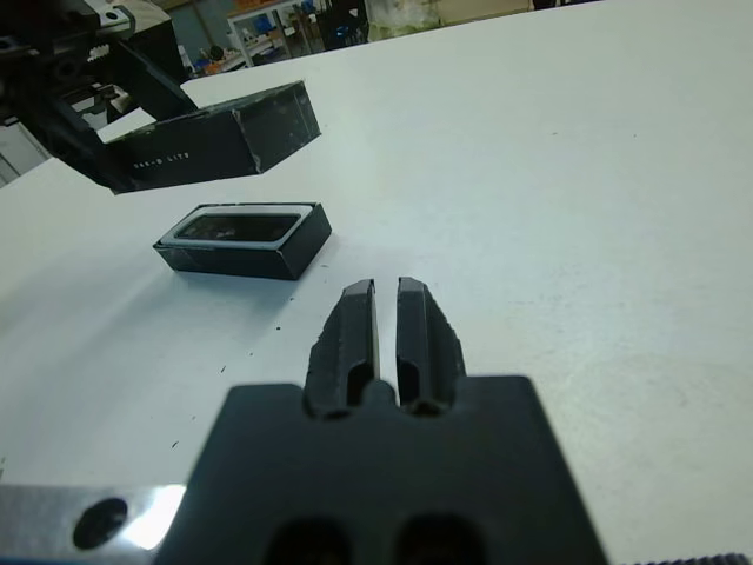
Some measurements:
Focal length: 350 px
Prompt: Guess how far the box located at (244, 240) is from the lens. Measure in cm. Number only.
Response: 20.4

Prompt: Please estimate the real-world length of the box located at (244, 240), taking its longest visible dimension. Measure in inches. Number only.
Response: 4.3

